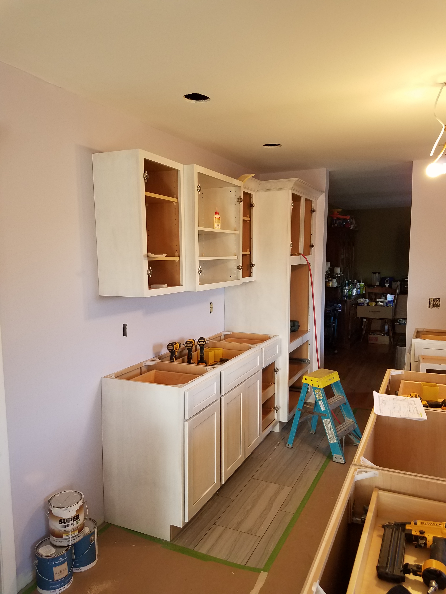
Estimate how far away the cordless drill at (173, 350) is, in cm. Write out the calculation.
Opposite edges: (177, 341), (170, 361)
Physical span ≈ 14.1 cm
Apparent span = sqrt((177 - 170)^2 + (361 - 341)^2) = 21 px
Focal length ≈ 450 px
Distance from the camera = focal length * physical span / apparent span = 450 * 14.1 / 21 = 302.1 cm
